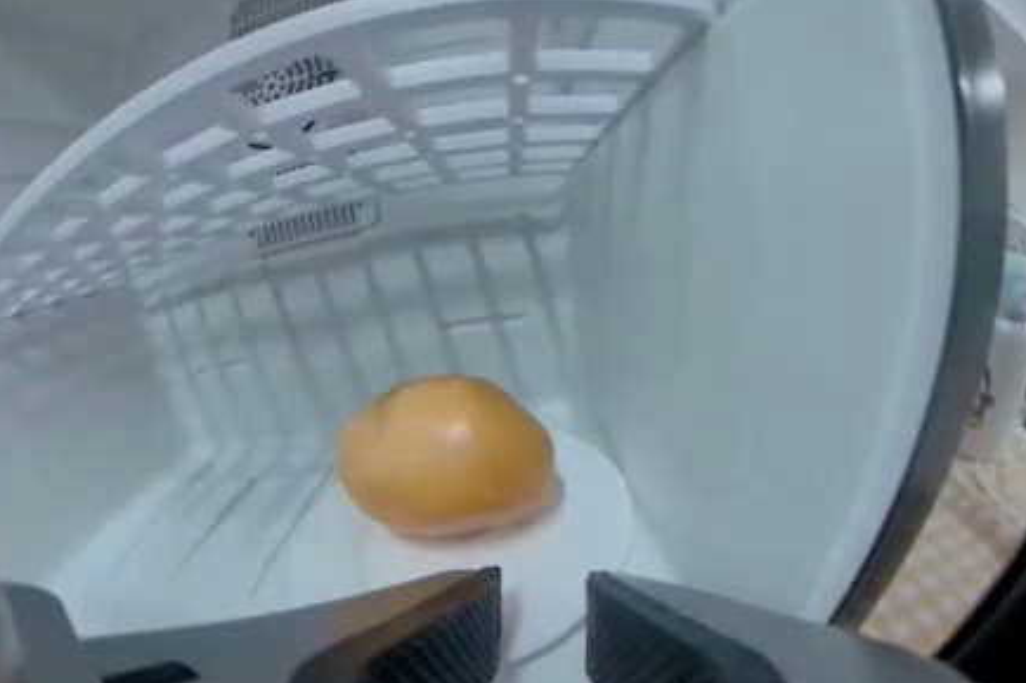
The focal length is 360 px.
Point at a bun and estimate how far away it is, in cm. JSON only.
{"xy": [447, 450], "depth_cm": 11.7}
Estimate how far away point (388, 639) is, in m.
0.06
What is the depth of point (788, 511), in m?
0.06
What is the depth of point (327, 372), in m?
0.22
